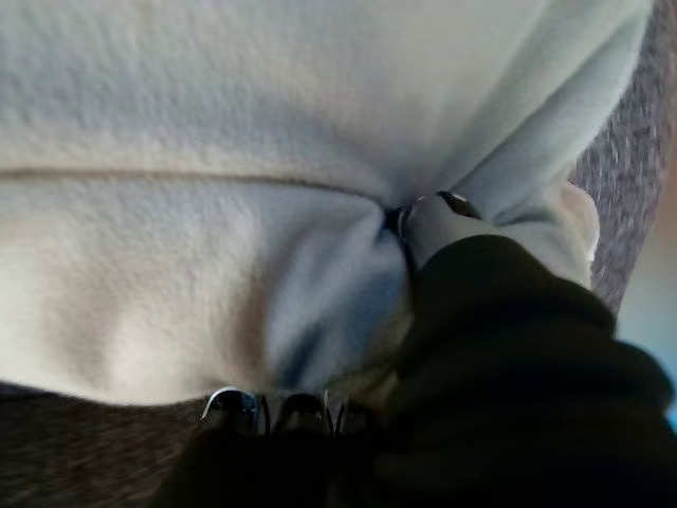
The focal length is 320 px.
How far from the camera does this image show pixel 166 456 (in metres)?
0.298

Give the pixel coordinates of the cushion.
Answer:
[212, 212]

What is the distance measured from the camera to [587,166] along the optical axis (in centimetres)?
30.1
